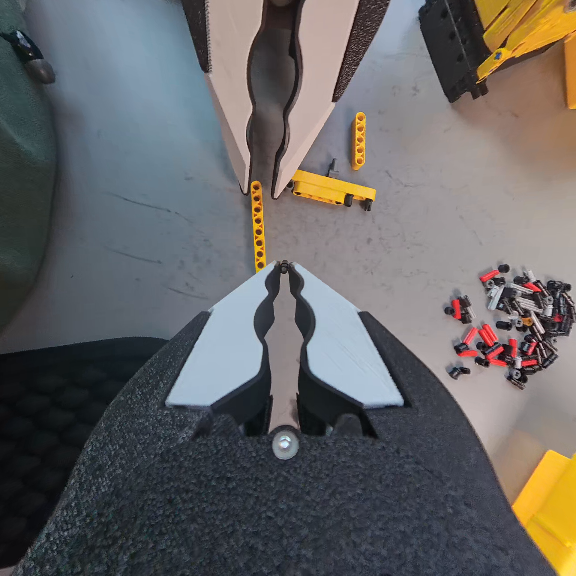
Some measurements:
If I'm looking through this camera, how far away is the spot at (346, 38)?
about 11.5 centimetres
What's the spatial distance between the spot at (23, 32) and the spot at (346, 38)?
about 18.1 centimetres
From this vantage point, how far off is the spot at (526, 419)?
about 22.0 centimetres
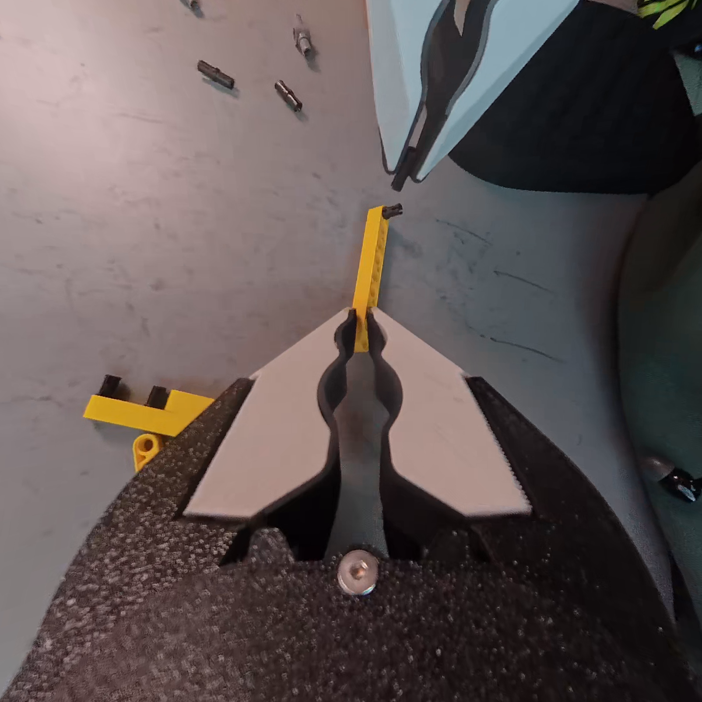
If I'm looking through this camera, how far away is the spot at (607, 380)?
about 18.2 centimetres
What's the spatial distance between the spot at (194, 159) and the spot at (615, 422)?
about 24.3 centimetres
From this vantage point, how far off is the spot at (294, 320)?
about 15.6 centimetres
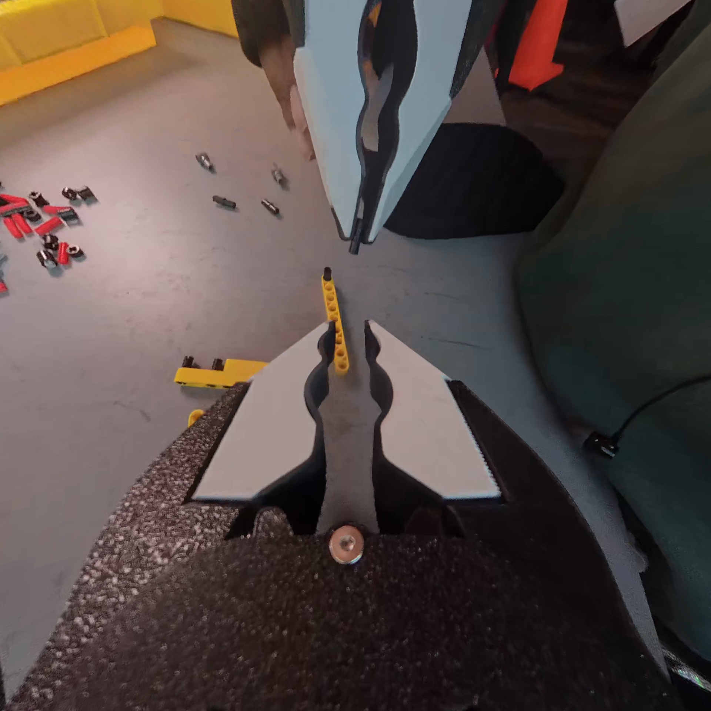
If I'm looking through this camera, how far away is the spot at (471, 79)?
about 36.2 centimetres
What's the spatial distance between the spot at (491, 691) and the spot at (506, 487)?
about 3.5 centimetres
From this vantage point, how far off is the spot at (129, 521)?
about 5.9 centimetres
